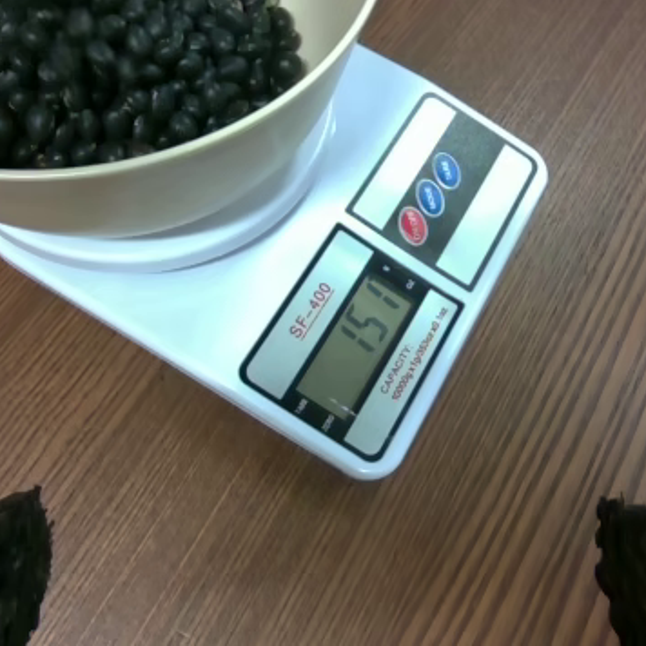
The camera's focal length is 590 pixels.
- Work out how long the display at (365, 329) is. Give it in cm. Round it.
= 5
- How wide is the display at (365, 329), for grasping purposes, in cm? Round it.
= 2
- what is distance between the scale at (309, 298) and the display at (365, 329)
Give it in cm. Round it.
= 2
- If I'm looking through this camera, how far away is the display at (365, 329), in cm? Round it.
= 21
- Find the distance between the scale and the camera. Give it in cm. Round it.
= 21
